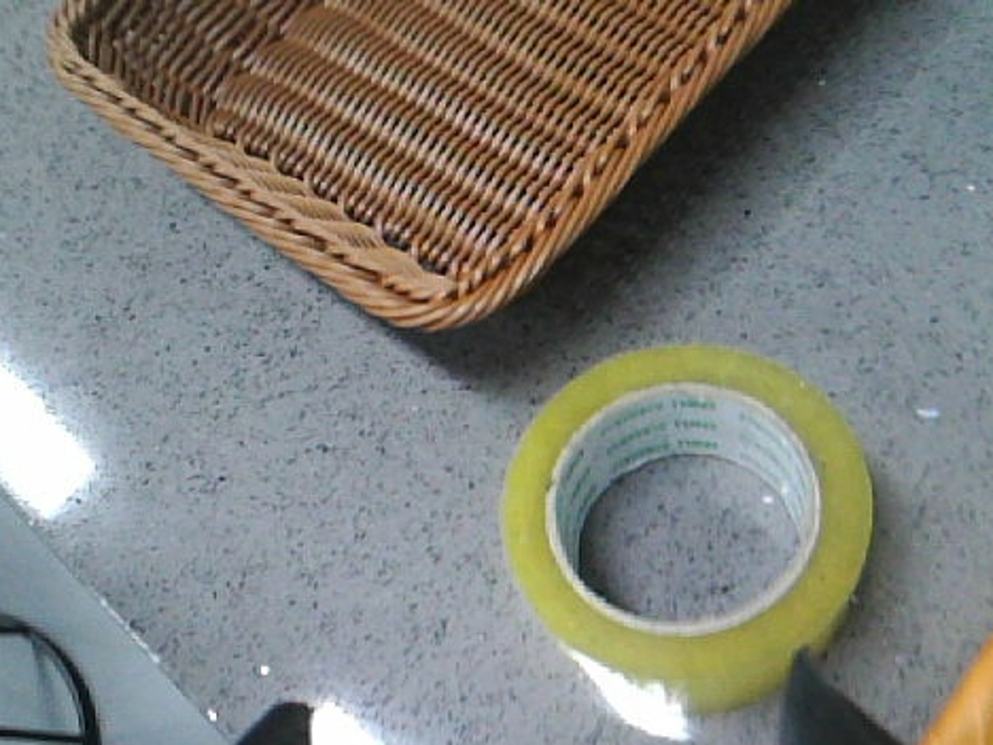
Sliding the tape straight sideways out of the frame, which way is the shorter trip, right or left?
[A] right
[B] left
A
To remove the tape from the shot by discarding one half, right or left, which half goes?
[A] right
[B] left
A
